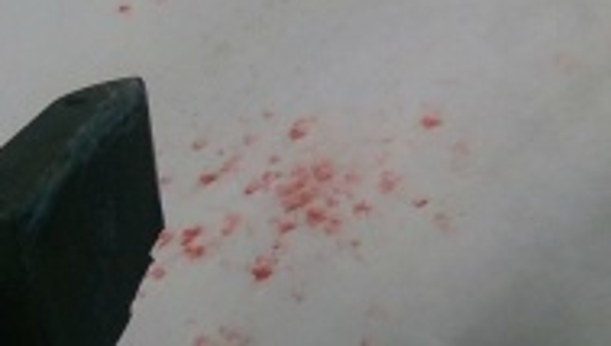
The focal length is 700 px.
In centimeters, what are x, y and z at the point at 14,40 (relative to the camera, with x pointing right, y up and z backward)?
(-9.1, 4.2, -22.8)

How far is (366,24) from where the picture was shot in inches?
7.12

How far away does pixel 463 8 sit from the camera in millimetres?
173

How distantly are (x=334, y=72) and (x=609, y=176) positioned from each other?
0.07 meters

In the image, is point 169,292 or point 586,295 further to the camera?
point 169,292

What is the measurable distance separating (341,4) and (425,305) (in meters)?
0.09

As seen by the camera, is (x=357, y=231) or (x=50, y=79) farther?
(x=50, y=79)

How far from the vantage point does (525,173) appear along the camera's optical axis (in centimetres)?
14.4

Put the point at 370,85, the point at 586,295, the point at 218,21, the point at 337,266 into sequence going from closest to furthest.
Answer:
the point at 586,295
the point at 337,266
the point at 370,85
the point at 218,21

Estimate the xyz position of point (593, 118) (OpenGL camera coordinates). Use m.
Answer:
(0.061, 0.012, -0.145)

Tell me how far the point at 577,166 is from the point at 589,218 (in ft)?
0.04

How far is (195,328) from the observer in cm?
15.1

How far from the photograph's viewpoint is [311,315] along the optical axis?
5.63 inches

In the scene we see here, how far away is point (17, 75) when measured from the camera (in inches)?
8.55

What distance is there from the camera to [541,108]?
15.0 cm

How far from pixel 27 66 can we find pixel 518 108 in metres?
0.15

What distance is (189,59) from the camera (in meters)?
0.20

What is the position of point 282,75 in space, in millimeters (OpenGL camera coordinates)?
(-5, 25, -181)

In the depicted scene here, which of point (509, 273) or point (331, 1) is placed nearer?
point (509, 273)

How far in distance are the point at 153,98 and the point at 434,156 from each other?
0.266 ft

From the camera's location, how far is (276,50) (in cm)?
18.7

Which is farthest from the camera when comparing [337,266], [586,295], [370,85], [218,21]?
[218,21]
